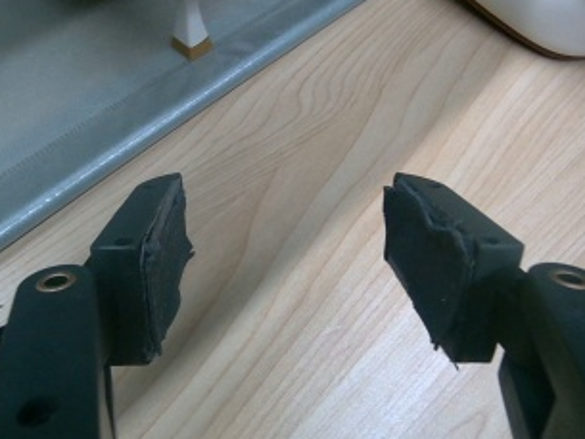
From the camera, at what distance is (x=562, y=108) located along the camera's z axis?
24.4cm

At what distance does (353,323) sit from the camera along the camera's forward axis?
0.583 ft

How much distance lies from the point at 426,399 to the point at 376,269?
2.19 inches

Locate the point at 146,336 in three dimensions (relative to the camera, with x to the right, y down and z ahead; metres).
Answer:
(-0.029, 0.023, 0.080)

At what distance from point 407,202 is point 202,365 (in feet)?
0.348

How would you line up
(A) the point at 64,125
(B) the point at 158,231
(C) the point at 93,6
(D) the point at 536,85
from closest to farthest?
(B) the point at 158,231 < (A) the point at 64,125 < (C) the point at 93,6 < (D) the point at 536,85

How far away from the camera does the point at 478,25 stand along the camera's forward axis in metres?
0.260

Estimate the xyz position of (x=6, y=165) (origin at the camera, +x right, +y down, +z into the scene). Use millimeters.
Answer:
(-127, -24, 175)

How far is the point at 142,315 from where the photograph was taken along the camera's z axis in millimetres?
78

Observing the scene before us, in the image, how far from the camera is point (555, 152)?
231 mm

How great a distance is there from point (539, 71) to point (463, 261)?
0.226m

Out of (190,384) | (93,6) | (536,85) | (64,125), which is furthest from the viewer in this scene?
(536,85)

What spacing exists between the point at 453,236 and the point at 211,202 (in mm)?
125

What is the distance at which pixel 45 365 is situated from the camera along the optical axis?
5.4cm

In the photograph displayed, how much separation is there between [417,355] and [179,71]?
0.574 feet

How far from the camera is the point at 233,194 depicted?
0.191 m

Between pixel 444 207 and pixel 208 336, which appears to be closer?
pixel 444 207

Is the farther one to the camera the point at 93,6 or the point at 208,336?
the point at 93,6

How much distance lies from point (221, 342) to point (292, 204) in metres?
0.069

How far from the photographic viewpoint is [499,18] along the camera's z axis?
25.3 cm

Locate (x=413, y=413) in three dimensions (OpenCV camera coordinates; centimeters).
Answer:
(4.7, 7.6, 16.8)

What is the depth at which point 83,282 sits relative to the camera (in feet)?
0.231
